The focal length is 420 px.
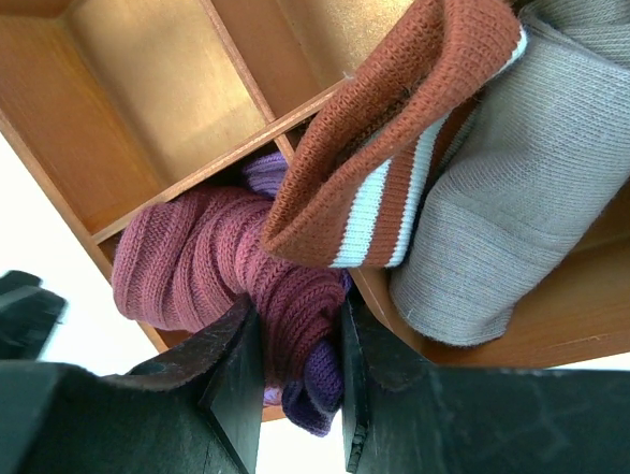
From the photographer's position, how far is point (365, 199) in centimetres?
9.1

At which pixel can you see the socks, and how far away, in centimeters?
(194,263), 12.4 centimeters

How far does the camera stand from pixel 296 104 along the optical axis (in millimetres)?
123

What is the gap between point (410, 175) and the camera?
3.83 inches

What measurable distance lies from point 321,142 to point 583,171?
2.31 inches

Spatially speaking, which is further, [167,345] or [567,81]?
[167,345]

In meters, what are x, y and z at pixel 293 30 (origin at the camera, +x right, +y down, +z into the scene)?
(-0.007, -0.068, 0.138)

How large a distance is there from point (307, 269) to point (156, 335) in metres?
0.075

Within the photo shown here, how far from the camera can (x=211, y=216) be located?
0.124 meters

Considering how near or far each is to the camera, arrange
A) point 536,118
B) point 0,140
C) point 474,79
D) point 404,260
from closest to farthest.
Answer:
point 474,79 < point 536,118 < point 404,260 < point 0,140

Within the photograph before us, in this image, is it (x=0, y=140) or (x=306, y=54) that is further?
(x=0, y=140)

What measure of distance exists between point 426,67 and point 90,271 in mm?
208

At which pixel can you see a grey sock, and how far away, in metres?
[504, 199], 0.100 metres

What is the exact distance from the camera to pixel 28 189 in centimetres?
21.3

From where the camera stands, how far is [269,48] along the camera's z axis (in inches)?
4.78

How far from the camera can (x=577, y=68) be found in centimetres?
8.4

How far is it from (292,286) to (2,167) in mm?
189

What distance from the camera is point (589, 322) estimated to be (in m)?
0.116

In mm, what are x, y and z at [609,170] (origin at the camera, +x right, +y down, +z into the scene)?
(65, -15, 91)
